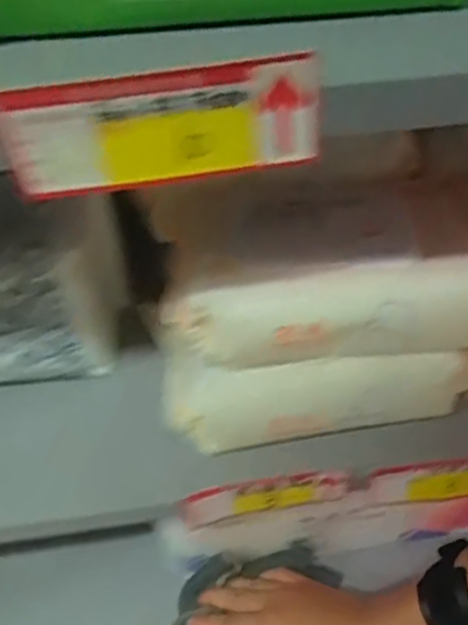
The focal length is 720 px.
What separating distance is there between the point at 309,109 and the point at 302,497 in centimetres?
24.3

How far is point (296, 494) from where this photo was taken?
0.394 metres

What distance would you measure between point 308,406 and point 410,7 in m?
0.205

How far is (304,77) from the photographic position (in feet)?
0.688

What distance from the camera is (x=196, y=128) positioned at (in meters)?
0.221

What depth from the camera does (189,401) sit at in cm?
37.9

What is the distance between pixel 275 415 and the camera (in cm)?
37.8

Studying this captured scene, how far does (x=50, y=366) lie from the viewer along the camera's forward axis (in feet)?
1.412

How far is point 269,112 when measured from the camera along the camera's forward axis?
219mm

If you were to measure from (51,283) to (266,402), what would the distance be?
12.7cm

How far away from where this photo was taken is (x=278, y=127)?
22.4 centimetres

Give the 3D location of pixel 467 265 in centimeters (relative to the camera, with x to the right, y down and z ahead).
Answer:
(11.7, -2.2, 35.3)

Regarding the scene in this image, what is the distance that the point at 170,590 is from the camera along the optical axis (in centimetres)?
59.0

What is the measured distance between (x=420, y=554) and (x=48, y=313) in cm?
37.9

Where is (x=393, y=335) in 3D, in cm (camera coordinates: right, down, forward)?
(8.2, 1.3, 36.0)

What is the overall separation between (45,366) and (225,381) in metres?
0.119

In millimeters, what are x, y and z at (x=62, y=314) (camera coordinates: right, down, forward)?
(-92, 3, 402)
